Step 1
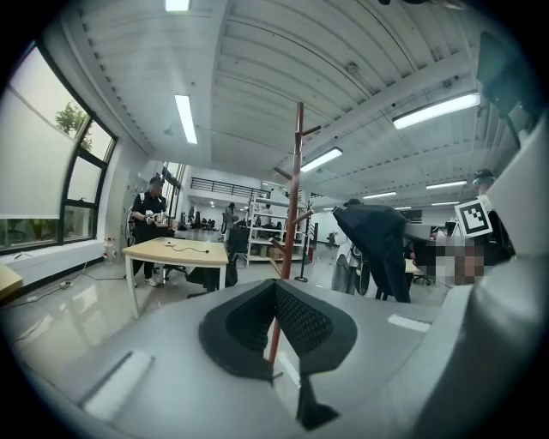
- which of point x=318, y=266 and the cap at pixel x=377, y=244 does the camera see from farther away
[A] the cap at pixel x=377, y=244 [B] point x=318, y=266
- [B] point x=318, y=266
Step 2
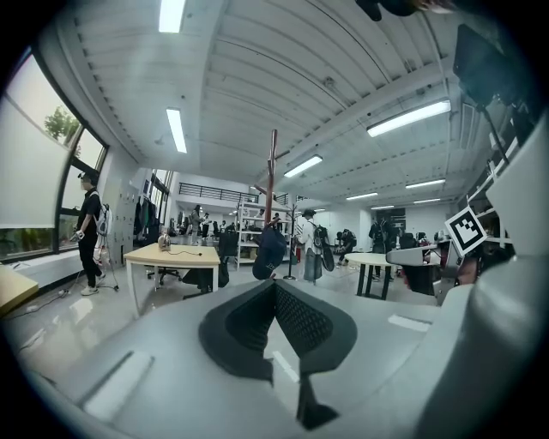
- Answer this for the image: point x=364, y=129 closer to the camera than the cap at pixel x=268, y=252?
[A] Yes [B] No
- [B] No
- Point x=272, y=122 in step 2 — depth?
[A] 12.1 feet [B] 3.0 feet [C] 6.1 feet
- [C] 6.1 feet
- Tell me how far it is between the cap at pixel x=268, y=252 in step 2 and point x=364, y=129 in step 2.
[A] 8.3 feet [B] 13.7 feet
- [A] 8.3 feet
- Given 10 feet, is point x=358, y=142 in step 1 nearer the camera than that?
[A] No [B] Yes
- [B] Yes
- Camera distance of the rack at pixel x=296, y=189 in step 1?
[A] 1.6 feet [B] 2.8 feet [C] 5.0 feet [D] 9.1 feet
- [A] 1.6 feet
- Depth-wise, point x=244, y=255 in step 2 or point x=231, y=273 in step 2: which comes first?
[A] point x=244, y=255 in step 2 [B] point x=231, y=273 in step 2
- [B] point x=231, y=273 in step 2
